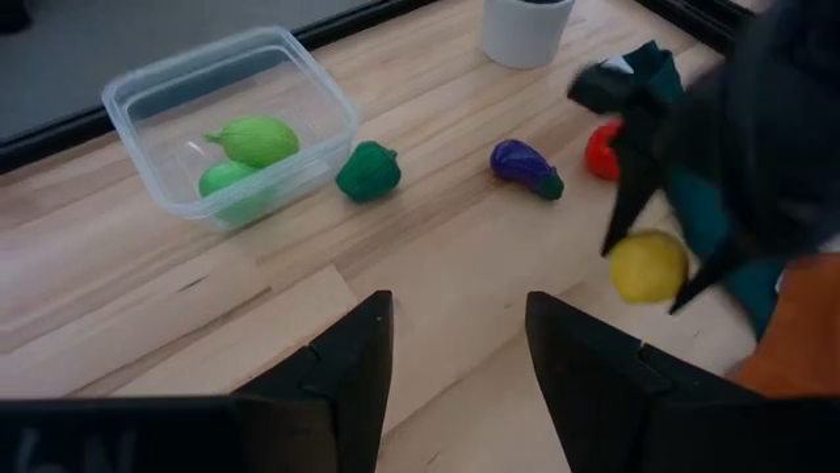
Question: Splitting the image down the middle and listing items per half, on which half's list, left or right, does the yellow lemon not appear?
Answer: Left.

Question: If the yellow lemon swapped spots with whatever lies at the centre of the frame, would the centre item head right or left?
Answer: Right.

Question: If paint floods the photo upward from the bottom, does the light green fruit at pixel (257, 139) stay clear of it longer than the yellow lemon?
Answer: Yes.

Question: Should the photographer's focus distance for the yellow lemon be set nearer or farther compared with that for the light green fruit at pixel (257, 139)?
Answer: Nearer.

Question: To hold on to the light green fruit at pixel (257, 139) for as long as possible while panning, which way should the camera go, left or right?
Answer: Left.

